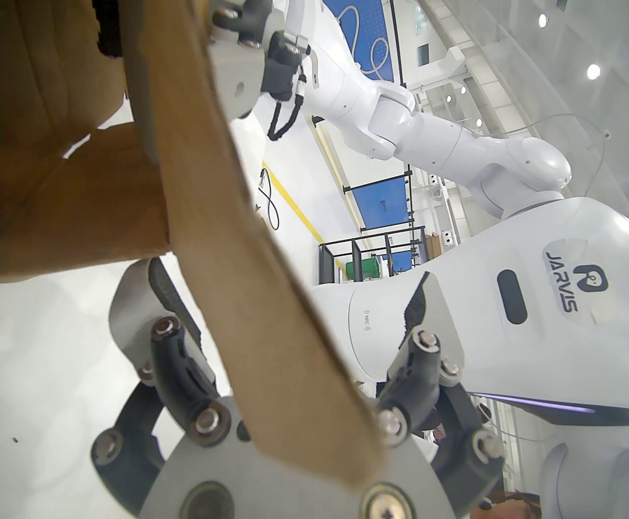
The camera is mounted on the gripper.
Which of these two is further from the camera: pixel 380,15, pixel 472,28?
A) pixel 380,15
B) pixel 472,28
B) pixel 472,28
Please tell me the depth of pixel 323,184 as seen from the camera.
A) 10.0 feet
B) 16.7 feet
C) 6.0 feet
D) 3.6 feet
A) 10.0 feet
depth of pixel 46,282
A) 0.6 feet
B) 0.3 feet
A) 0.6 feet
Find the distance between pixel 297,255 and the camera.
A) 6.8 feet
B) 4.2 feet
A) 6.8 feet
